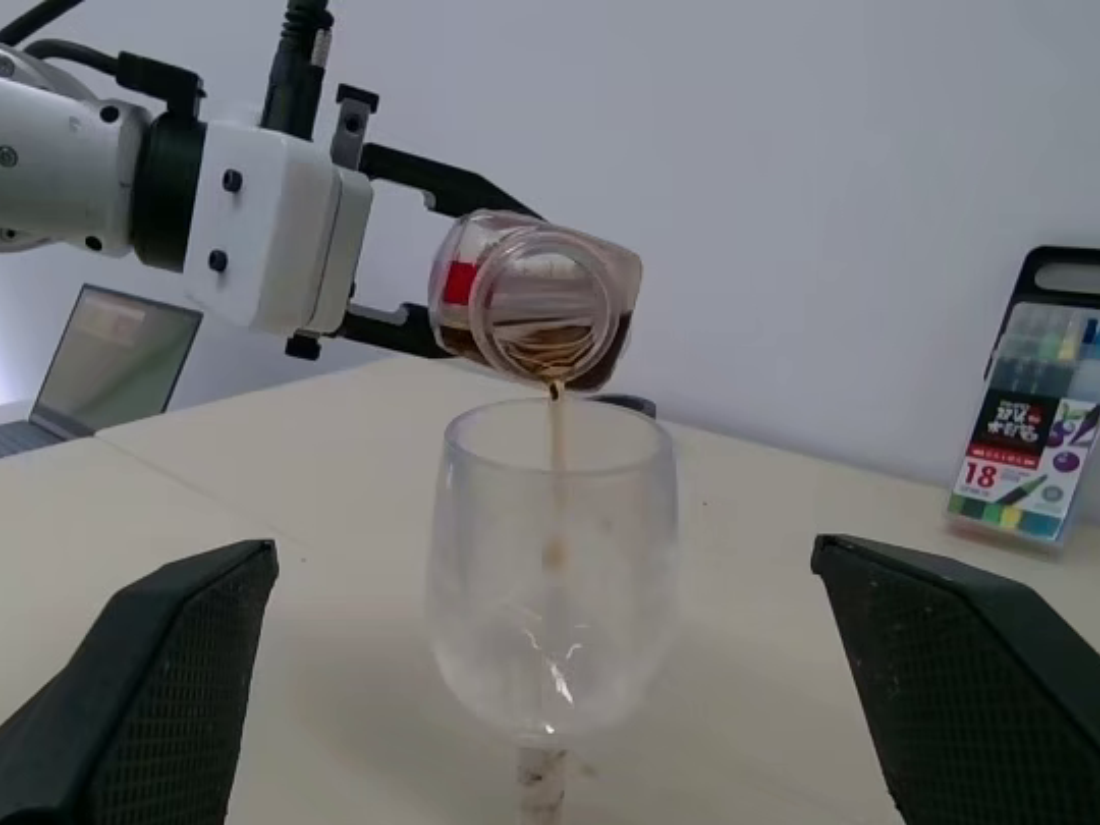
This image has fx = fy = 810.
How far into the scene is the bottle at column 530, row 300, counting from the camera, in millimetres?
It's roughly 206 millimetres from the lens.

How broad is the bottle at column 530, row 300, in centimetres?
Somewhere near 5.4 centimetres.

